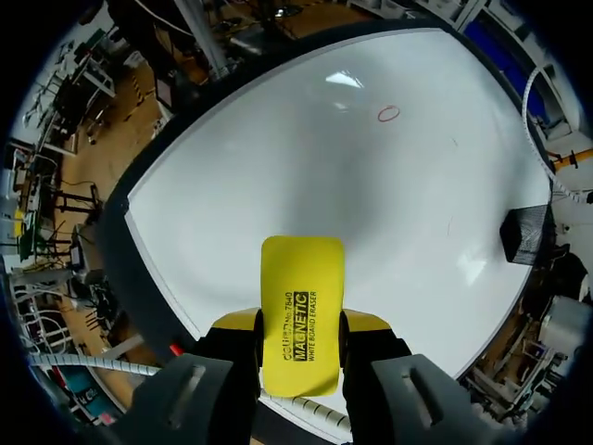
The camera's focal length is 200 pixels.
distance from camera to the eraser at (301,277) (millimetres): 96
the surface at (391,95) distance to camera (millimetres): 204
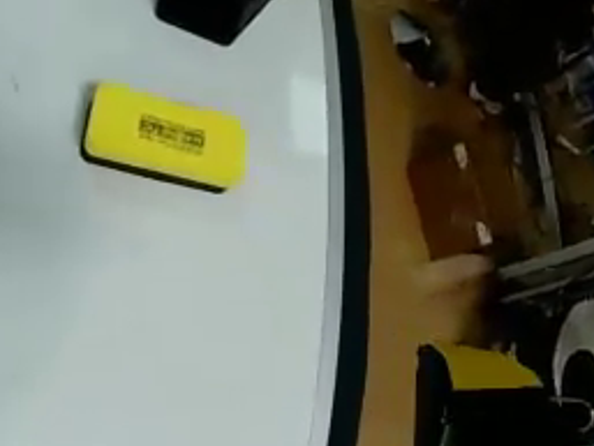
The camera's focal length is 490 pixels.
distance from camera to the surface at (58,35) (millimetres): 299
the surface at (308,444) distance to camera (millimetres): 343
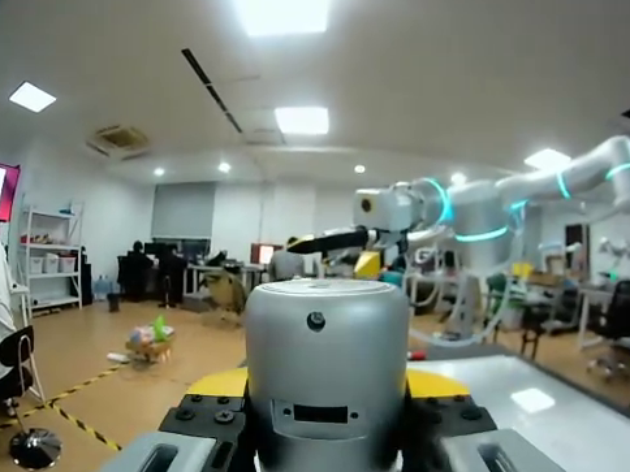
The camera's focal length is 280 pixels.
distance from camera to the probe at (327,341) (millimetres): 67
the surface at (303,170) distance to camera (millimetres): 4726
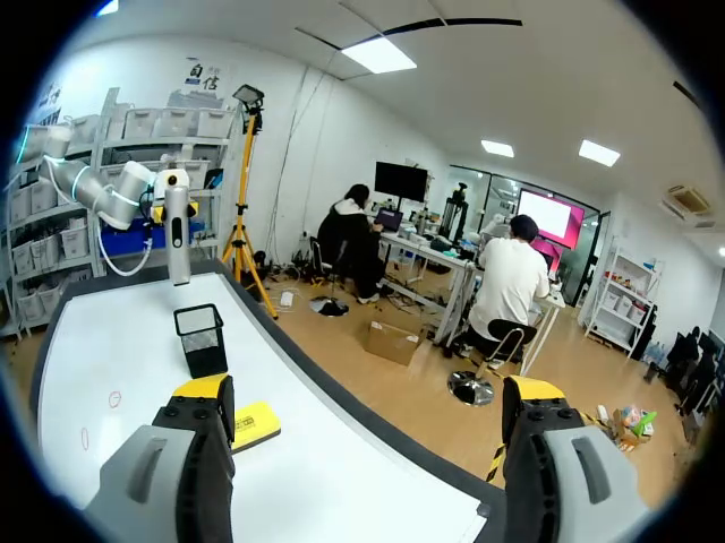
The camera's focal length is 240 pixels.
distance from camera to the probe at (177,232) (millimetres): 322
the surface at (470,269) distance to camera (millimetres): 1683
